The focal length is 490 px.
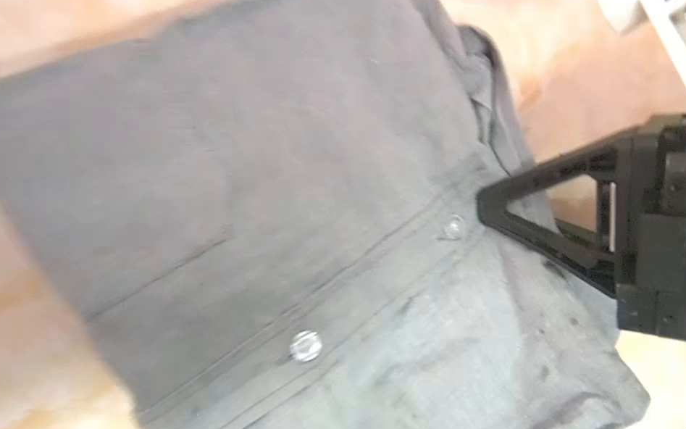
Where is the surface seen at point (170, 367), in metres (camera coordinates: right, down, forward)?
(-0.075, 0.065, 0.232)

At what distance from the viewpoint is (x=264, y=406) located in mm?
226

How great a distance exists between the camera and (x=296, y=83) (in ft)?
0.805

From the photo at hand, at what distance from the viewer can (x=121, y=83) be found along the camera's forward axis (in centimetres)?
24.7

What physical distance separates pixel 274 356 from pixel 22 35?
7.04 inches

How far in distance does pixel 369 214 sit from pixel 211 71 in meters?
0.097

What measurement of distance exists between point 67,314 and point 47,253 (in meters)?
0.027

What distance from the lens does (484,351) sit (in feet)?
0.757

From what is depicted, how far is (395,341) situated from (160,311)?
0.107 metres

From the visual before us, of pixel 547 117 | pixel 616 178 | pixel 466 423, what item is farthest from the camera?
pixel 547 117

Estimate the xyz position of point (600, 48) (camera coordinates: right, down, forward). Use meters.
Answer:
(0.154, -0.093, 0.273)

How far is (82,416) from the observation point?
9.26 inches

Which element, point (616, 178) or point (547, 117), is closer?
point (616, 178)

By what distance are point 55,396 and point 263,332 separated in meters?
0.093

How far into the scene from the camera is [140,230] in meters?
0.238

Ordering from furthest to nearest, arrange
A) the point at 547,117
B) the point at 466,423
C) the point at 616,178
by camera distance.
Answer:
1. the point at 547,117
2. the point at 466,423
3. the point at 616,178

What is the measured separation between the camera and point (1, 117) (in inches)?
9.66

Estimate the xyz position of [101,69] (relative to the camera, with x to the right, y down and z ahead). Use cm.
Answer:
(-10.7, -6.1, 24.8)

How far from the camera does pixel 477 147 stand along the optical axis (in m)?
0.242

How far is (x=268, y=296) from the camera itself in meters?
0.232

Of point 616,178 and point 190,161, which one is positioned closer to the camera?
point 616,178

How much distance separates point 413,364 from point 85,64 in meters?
0.199
